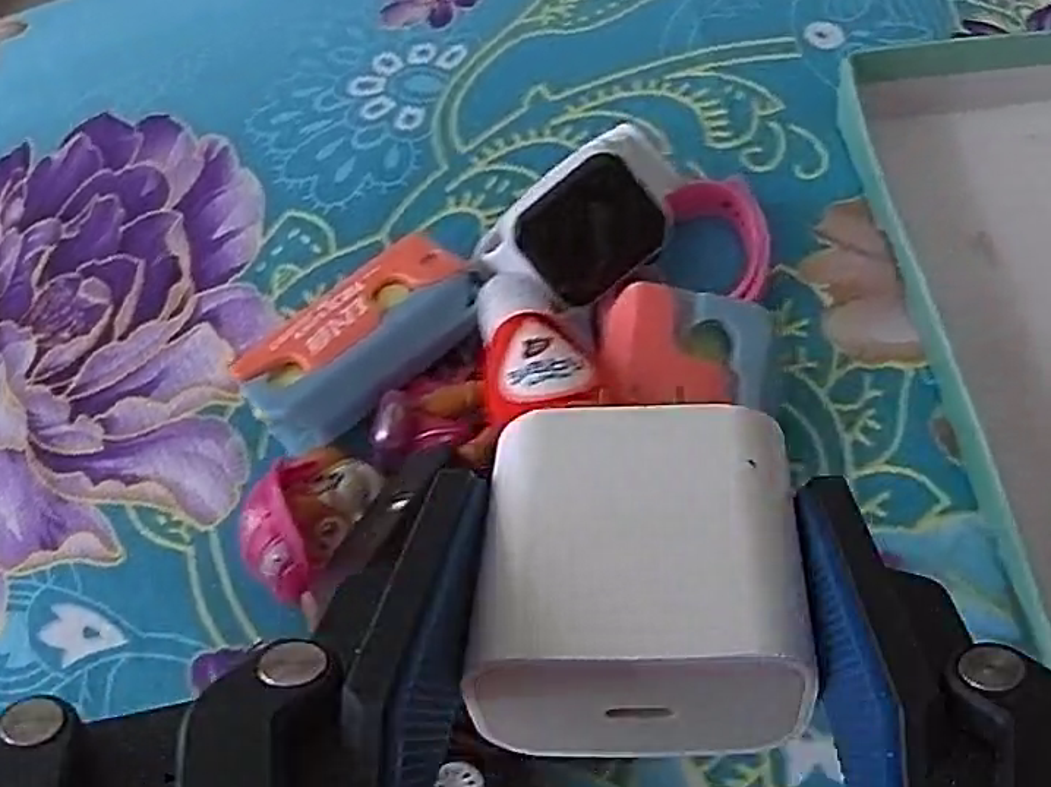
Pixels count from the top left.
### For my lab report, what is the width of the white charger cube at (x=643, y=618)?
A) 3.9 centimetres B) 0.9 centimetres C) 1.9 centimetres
A

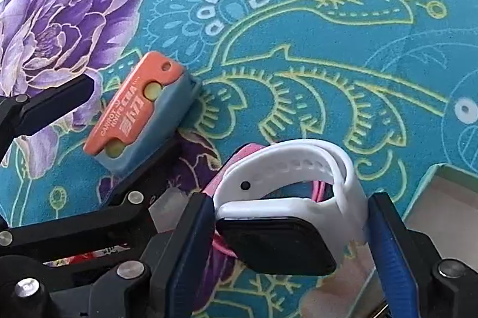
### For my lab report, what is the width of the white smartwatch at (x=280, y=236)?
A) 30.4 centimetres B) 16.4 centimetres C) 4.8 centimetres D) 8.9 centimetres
C

